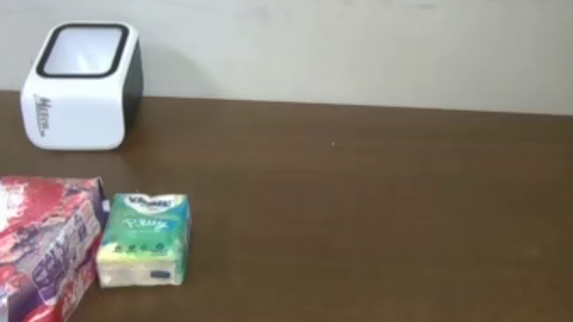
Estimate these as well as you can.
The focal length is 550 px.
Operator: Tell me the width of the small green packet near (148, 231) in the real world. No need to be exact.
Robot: The width of the small green packet near (148, 231) is 52 mm.
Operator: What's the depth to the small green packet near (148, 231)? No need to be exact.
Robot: The camera sees the small green packet near (148, 231) at a depth of 360 mm.
